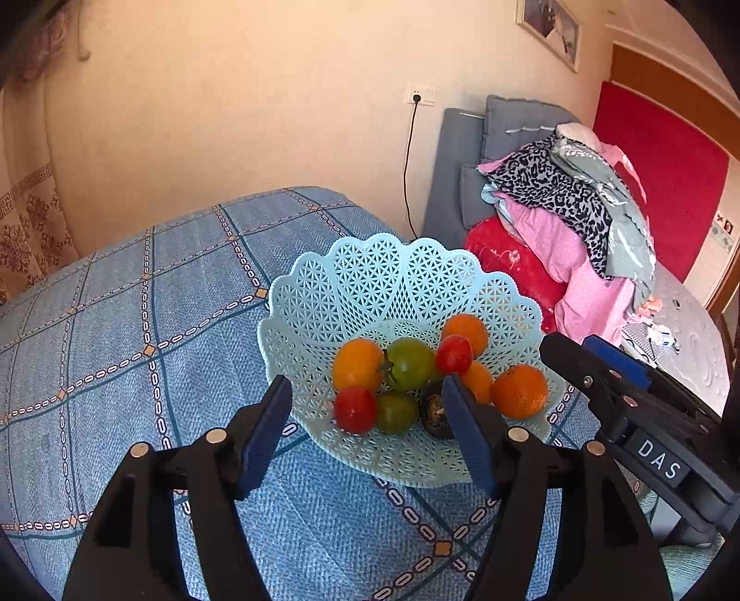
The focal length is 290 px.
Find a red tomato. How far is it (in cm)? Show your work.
Pixel: (354, 410)
Edges: (333, 410), (378, 410)
Size in the image = 378 - 333 = 45 px
Physical size: about 2.6 cm
Distance from the camera = focal length * physical size / size in the image = 290 * 2.6 / 45 = 16.8 cm
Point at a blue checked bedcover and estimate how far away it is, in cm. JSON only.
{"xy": [138, 323], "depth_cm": 22.0}
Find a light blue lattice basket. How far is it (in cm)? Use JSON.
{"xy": [392, 272], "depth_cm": 26.6}
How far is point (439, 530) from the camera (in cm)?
13.0
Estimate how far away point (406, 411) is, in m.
0.166
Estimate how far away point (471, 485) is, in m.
0.150
